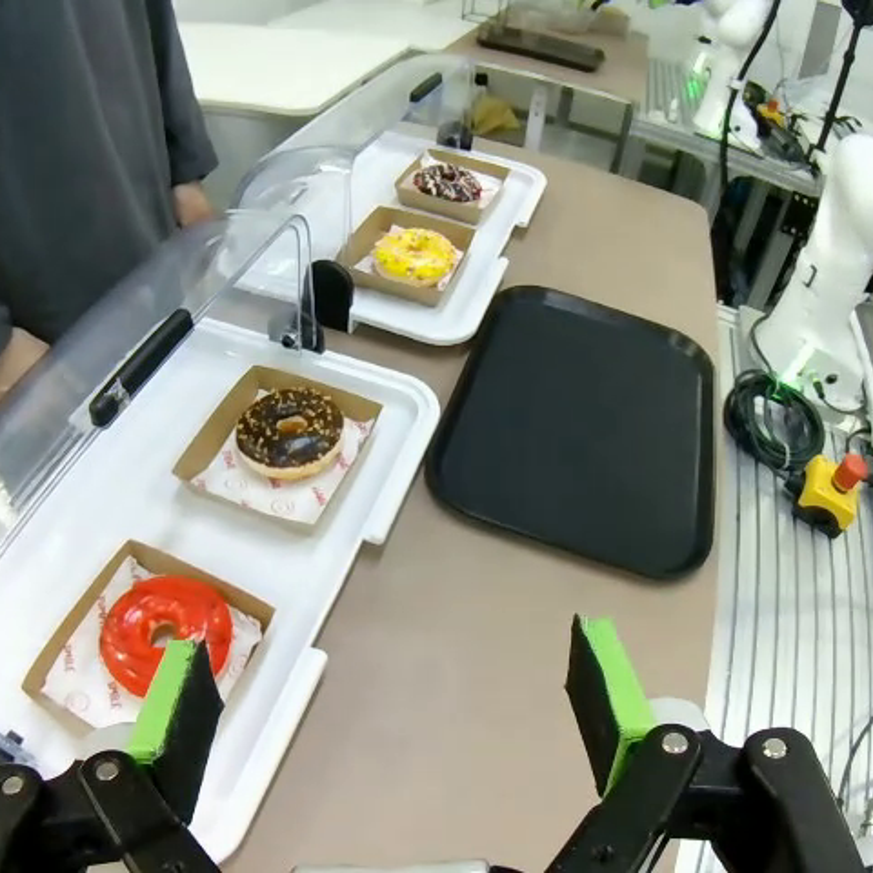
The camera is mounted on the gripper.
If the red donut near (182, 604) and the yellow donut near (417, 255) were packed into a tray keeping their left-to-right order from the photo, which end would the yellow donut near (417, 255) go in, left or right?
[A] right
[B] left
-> A
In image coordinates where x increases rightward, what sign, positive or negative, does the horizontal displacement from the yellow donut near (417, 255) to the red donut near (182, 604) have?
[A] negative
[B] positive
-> A
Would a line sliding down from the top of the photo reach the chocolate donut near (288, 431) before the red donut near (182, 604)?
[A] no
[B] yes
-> B
